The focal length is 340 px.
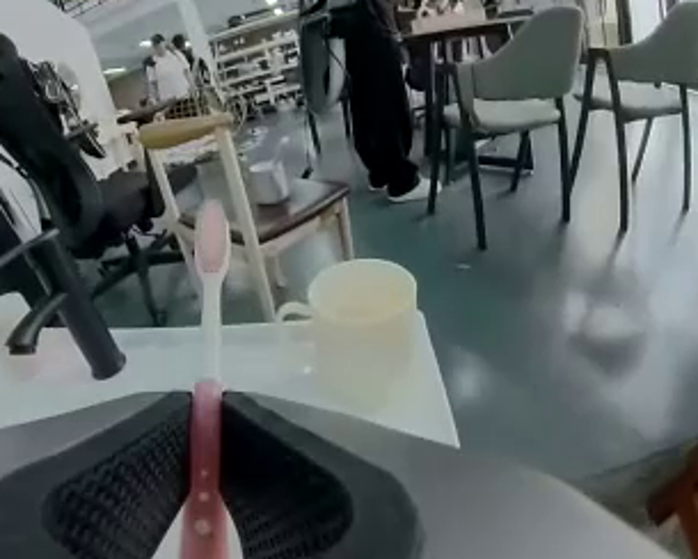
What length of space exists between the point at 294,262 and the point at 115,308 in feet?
2.564

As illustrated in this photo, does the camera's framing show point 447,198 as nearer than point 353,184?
Yes

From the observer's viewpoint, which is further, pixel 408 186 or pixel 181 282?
pixel 408 186

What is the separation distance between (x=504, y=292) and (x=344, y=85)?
1046mm

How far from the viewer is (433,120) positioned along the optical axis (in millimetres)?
1297

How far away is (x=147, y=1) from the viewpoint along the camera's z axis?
4027mm

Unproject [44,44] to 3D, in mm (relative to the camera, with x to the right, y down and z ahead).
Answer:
(-3023, -2512, 2167)

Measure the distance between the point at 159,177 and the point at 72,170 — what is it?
318mm

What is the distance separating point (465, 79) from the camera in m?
1.039

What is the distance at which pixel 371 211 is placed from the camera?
1689mm

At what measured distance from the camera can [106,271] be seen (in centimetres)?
143.3

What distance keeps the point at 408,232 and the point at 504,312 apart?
0.549 metres

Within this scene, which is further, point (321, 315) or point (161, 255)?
point (161, 255)

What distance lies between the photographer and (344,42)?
130.6 cm

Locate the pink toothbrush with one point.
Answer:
(207, 280)

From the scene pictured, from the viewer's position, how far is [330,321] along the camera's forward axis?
266 mm

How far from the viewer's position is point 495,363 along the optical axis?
0.937m

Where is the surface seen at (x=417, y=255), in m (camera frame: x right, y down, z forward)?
(0.252, -0.085, 1.347)
